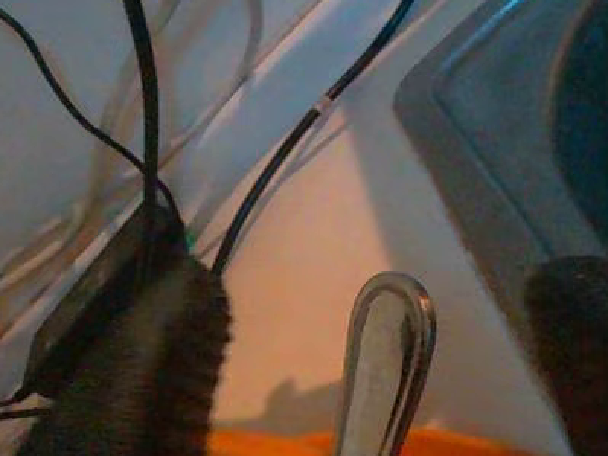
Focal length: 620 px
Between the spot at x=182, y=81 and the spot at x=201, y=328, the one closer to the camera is the spot at x=201, y=328.
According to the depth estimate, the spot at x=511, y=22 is 0.264m from the camera.
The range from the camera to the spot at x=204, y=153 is 0.375m.
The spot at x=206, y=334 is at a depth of 0.088m.
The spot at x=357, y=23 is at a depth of 0.337m.
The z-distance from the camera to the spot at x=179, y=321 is 0.082m.
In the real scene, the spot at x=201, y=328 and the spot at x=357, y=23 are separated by 0.282m, point to point.
